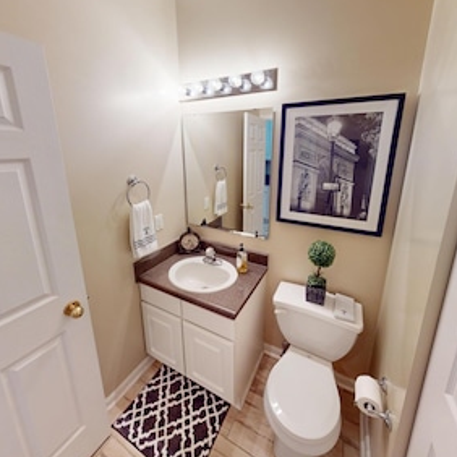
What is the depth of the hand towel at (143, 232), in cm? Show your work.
Edge pixels: (140, 201), (145, 255)
True span ≈ 32.2 cm
Span in pixels = sqrt((145 - 140)^2 + (255 - 201)^2) = 54 px
Focal length ≈ 260 px
Depth = focal length * true span / span in pixels = 260 * 32.2 / 54 = 155.0 cm
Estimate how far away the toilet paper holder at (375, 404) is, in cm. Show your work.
Edge pixels: (357, 376), (390, 428)
True span ≈ 22.9 cm
Span in pixels = sqrt((390 - 357)^2 + (428 - 376)^2) = 62 px
Depth = focal length * true span / span in pixels = 260 * 22.9 / 62 = 96.0 cm
